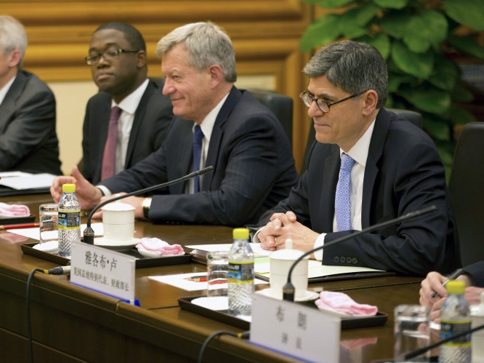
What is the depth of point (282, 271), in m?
4.11
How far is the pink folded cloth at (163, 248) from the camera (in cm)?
543.3
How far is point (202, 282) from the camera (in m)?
4.85
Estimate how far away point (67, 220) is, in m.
5.44
